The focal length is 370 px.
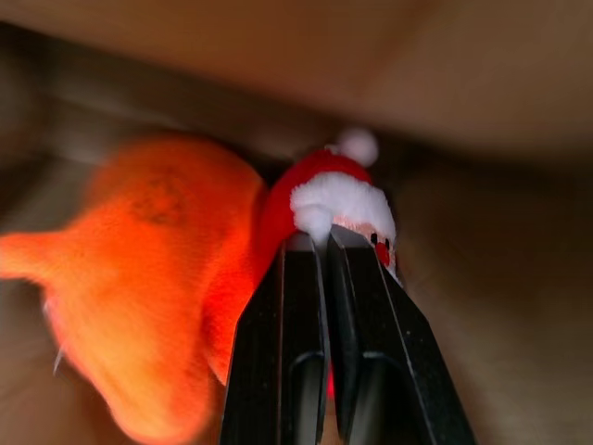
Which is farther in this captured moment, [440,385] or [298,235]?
[298,235]

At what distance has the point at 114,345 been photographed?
0.390ft

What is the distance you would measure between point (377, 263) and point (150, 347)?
84mm

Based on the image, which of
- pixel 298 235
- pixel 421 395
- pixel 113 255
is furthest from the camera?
pixel 113 255

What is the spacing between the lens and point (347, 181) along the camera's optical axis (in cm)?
12.5

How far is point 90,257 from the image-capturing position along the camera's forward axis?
0.13 metres

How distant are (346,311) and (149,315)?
0.08 meters

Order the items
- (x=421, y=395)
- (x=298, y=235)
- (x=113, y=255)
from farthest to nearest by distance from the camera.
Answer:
(x=113, y=255)
(x=298, y=235)
(x=421, y=395)

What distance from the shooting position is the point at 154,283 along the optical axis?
126 millimetres

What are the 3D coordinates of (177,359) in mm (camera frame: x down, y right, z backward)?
(45, -38, -121)

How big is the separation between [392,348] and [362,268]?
18 mm

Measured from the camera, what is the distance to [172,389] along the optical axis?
119 millimetres

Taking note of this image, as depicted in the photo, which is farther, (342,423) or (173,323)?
(173,323)

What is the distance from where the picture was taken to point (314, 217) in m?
0.10

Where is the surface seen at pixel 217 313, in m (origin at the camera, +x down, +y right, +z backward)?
(0.032, -0.026, -0.128)

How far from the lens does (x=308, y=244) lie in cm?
8.5

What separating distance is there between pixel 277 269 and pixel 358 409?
30mm

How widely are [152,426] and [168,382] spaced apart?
15 millimetres

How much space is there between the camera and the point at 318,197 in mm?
115

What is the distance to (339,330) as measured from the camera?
0.07 m

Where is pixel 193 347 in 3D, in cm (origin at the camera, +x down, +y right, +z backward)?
(4.2, -3.3, -12.3)

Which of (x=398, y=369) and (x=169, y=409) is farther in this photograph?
(x=169, y=409)
